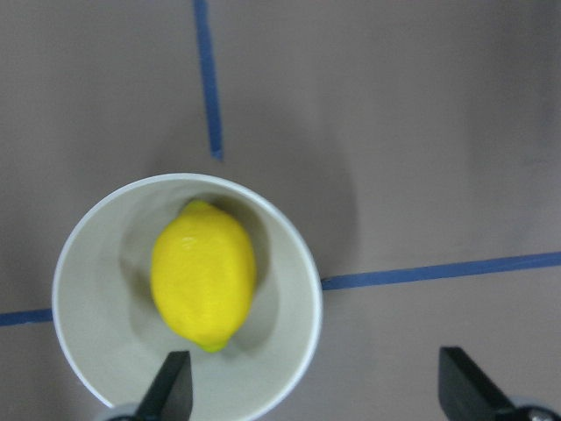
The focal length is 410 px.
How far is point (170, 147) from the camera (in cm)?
28.5
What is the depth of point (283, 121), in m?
0.278
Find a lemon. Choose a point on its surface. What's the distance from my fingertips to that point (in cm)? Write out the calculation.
Where the fingertips would meet: pixel (312, 357), depth ≈ 16.0 cm
Lemon: pixel (203, 260), depth ≈ 23.4 cm
Forward = object depth − fingertip depth = 23.4 − 16.0 = 7.4 cm
Right of the fingertips ≈ -5.7 cm
Down from the fingertips ≈ -2.9 cm
Distance = √(forward² + right² + down²) = √(7.4² + (-5.7)² + (-2.9)²) = 9.8 cm
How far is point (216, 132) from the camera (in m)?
0.282
